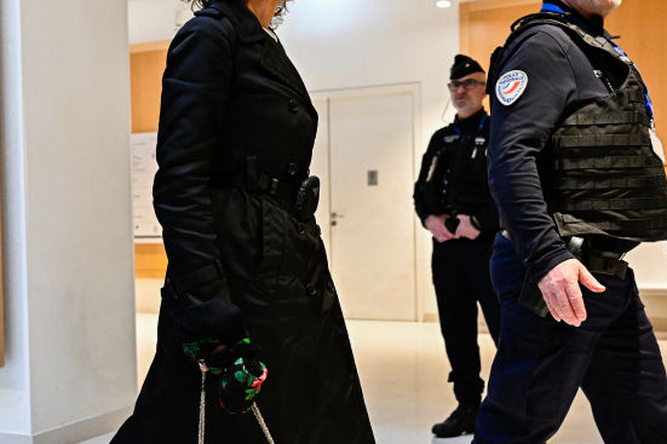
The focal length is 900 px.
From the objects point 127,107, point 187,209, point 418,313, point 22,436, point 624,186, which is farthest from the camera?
point 418,313

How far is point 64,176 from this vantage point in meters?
4.02

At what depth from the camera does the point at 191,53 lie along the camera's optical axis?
1564mm

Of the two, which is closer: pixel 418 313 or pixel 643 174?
pixel 643 174

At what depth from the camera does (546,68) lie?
6.72 ft

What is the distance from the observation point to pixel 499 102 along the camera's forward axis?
2083 millimetres

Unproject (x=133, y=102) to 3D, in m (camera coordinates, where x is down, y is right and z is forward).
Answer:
(-1.33, -2.24, 10.20)

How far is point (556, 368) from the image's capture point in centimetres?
204

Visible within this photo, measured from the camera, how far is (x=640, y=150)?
2.07 m

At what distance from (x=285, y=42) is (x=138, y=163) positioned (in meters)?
2.30

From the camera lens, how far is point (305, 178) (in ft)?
5.73

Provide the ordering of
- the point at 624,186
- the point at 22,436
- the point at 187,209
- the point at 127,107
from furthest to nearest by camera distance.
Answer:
1. the point at 127,107
2. the point at 22,436
3. the point at 624,186
4. the point at 187,209

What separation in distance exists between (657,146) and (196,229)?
3.85 feet

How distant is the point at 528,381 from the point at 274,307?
0.73 m

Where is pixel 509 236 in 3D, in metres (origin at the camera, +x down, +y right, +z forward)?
(0.03, 0.40, 2.08)

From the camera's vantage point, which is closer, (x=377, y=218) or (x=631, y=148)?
(x=631, y=148)

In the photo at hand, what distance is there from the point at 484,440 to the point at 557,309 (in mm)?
425

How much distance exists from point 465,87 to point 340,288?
204 inches

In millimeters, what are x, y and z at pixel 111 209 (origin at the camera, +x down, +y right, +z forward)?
(-55, -1052, 4283)

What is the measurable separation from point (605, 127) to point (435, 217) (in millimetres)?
2277

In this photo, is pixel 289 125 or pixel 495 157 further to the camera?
pixel 495 157

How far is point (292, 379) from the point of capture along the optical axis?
1.62 meters

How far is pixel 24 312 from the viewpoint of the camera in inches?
149
